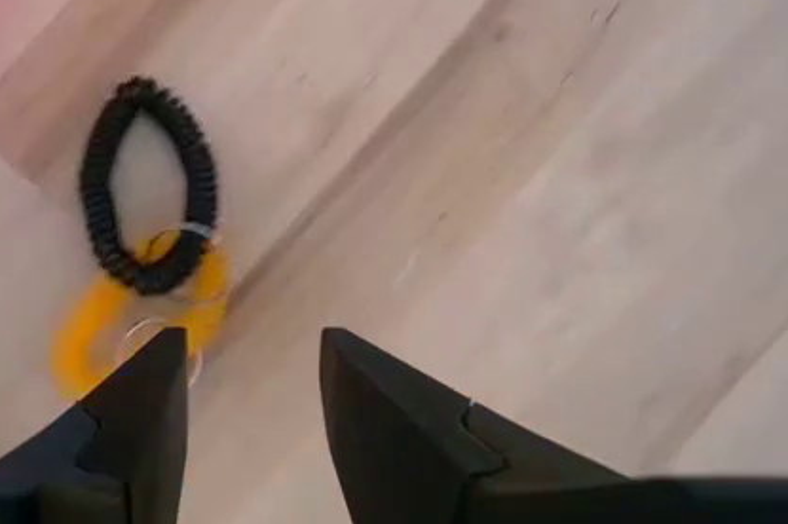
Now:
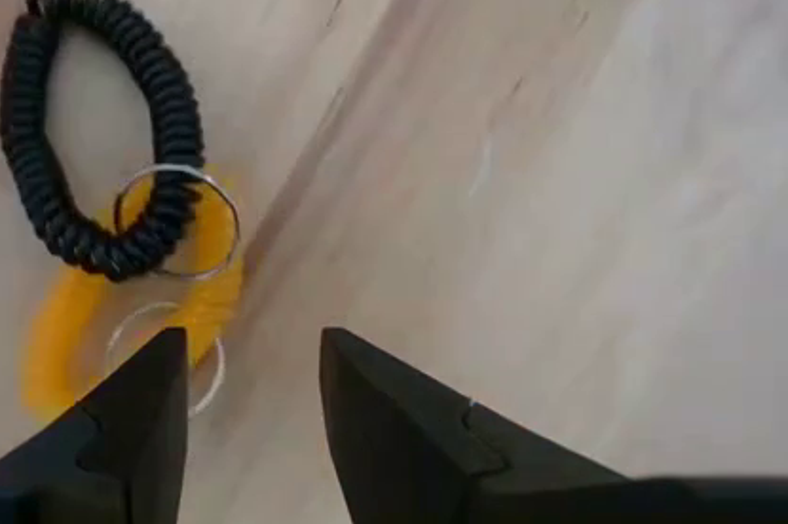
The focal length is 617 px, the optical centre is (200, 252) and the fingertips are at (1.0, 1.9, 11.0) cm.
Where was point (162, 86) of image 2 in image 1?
[198, 171]
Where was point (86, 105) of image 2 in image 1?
[141, 170]
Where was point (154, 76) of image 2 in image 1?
[194, 163]
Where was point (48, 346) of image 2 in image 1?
[76, 333]
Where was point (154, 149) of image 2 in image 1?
[185, 211]
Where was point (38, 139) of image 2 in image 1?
[104, 187]
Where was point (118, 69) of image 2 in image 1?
[170, 150]
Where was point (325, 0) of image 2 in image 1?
[322, 132]
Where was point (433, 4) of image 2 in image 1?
[395, 149]
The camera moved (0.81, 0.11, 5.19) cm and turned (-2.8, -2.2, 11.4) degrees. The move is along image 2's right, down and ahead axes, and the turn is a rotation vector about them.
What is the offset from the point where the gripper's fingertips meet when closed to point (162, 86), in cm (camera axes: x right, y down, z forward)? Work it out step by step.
Match in image 1: (198, 171)
Lens distortion: small
With the camera's turn undone = (198, 171) rotated by (2.8, 2.2, -11.4) degrees = (203, 140)
Disparity in y = 140 - 86 = 54 px
Pixels from centre = 140 - 252 = -112 px
Depth = (focal length * move down - pixels from centre * move ahead) / disparity = (617 * 0.11 - (-112) * 5.19) / 54 = (67.87 - (-581.28)) / 54 = 649.15 / 54 = 12.0 cm
Right of the camera = (x - centre x) * depth / focal length = (162 - 200) * 12.0 / 617 = -0.7 cm
Down from the camera = (y - centre y) * depth / focal length = (86 - 252) * 12.0 / 617 = -3.2 cm
Offset = (right, down, depth) - fingertips = (-0.7, -3.2, 12.0) - (1.0, 1.9, 11.0) = (-1.7, -5.1, 1.0) cm
If I closed now, would that point be between the fingertips? no
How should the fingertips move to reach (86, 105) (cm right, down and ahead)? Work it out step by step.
Match in image 1: (141, 170)
Lens distortion: small
With the camera's turn undone = (141, 170) rotated by (2.8, 2.2, -11.4) degrees = (146, 151)
Disparity in x = 146 - 86 = 60 px
Pixels from centre = 146 - 200 = -54 px
Depth = (focal length * move right - pixels from centre * move ahead) / disparity = (617 * 0.81 - (-54) * 5.19) / 60 = (499.77 - (-280.26)) / 60 = 780.03 / 60 = 13.0 cm
Right of the camera = (x - centre x) * depth / focal length = (86 - 200) * 13.0 / 617 = -2.4 cm
Down from the camera = (y - centre y) * depth / focal length = (105 - 252) * 13.0 / 617 = -3.1 cm
Offset = (right, down, depth) - fingertips = (-2.4, -3.1, 13.0) - (1.0, 1.9, 11.0) = (-3.4, -5.0, 2.0) cm
If I closed now, would that point be between the fingertips? no
